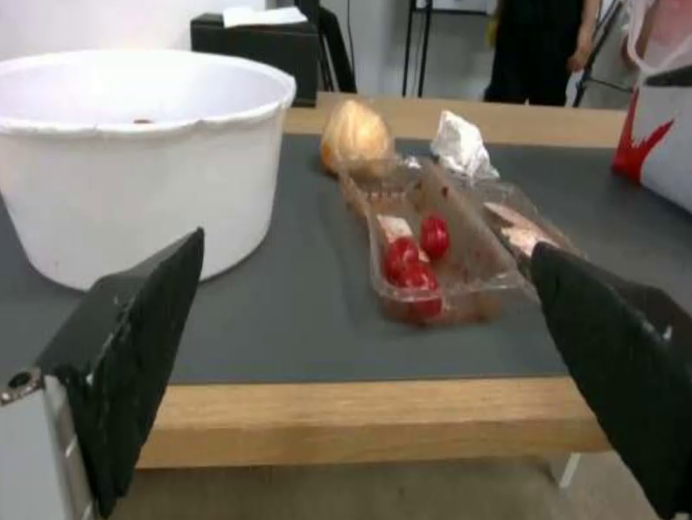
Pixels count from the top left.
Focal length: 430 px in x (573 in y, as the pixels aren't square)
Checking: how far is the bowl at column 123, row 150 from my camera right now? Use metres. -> Estimated at 0.225 metres.
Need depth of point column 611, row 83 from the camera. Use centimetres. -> I'd estimate 217.2 centimetres.
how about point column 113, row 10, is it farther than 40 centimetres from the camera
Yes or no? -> yes
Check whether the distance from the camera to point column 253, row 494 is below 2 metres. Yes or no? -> yes
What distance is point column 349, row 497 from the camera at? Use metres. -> Its depth is about 1.075 metres.
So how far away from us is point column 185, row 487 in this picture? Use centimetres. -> Maybe 105.3 centimetres.
